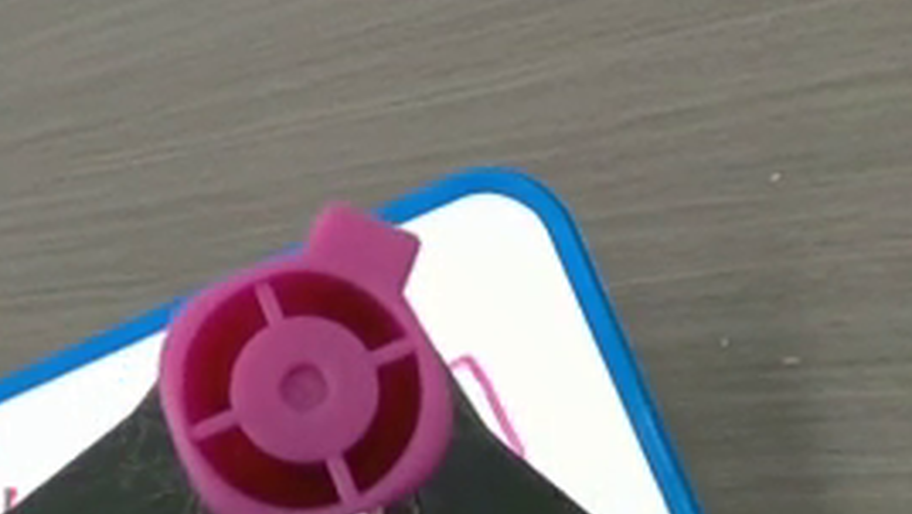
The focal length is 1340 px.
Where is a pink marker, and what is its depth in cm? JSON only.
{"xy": [304, 389], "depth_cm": 8.0}
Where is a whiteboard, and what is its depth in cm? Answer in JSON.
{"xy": [508, 297], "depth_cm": 29.2}
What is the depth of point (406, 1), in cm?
55.8
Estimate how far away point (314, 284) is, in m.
0.082
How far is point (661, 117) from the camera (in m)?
0.452
